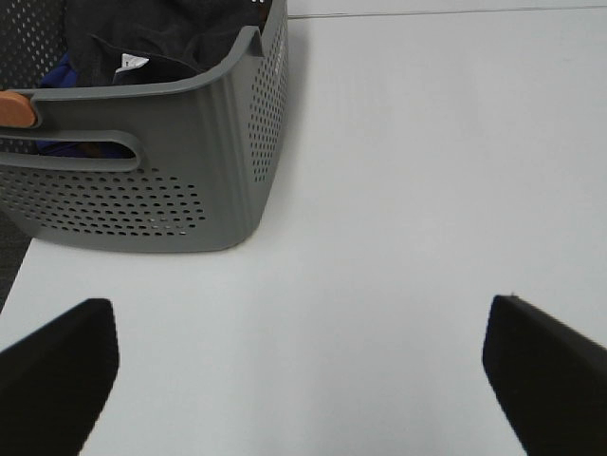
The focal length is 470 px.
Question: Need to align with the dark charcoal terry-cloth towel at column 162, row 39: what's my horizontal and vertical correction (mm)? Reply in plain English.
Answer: 136mm left and 62mm up.

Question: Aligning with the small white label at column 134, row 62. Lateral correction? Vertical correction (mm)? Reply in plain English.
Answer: About 149mm left and 43mm up.

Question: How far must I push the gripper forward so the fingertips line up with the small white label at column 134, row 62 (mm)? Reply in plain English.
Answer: Estimated 352mm.

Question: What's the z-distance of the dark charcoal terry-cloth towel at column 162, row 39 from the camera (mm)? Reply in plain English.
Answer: 482mm from the camera.

